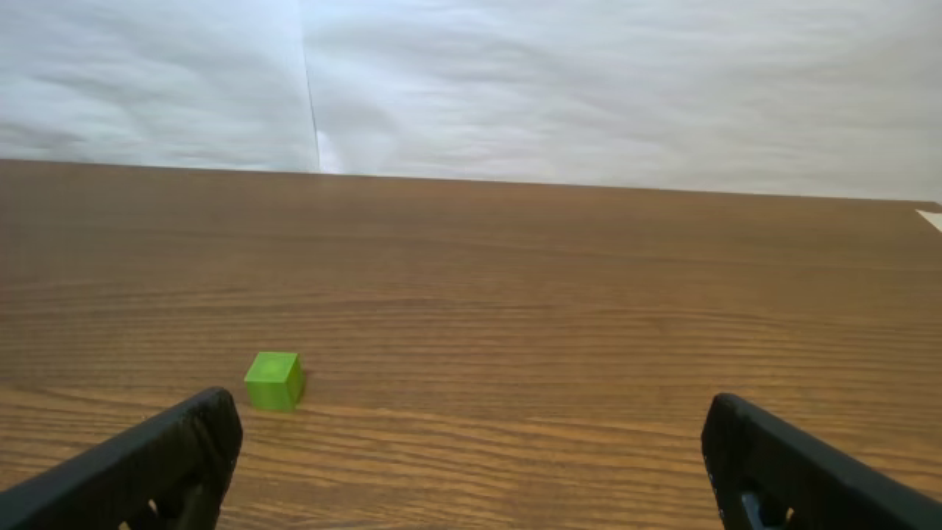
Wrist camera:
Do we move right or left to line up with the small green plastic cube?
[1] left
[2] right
1
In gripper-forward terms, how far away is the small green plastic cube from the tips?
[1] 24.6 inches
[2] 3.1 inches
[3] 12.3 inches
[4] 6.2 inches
4
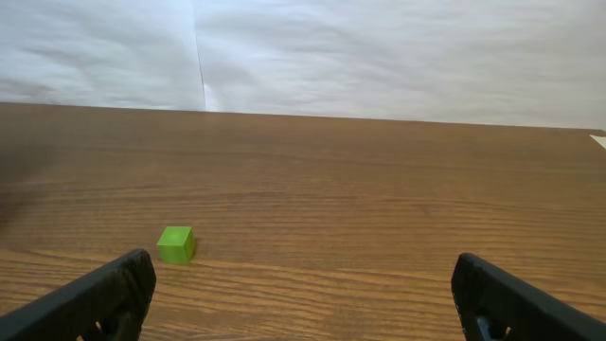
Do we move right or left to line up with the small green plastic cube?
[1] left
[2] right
1
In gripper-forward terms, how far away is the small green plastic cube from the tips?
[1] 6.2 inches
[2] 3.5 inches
1
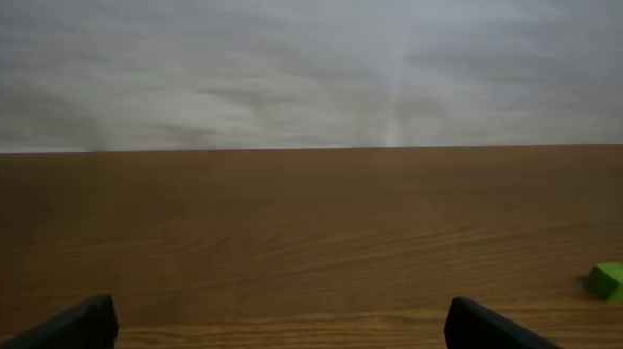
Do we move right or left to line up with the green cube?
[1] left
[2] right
2
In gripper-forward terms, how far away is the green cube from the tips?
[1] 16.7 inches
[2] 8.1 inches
2
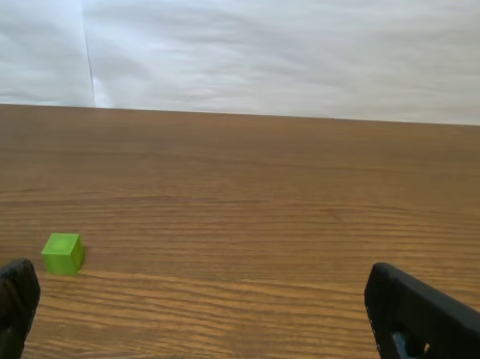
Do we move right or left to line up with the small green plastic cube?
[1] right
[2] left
2
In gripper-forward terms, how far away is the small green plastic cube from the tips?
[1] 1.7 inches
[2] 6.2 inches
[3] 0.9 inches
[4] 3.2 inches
2
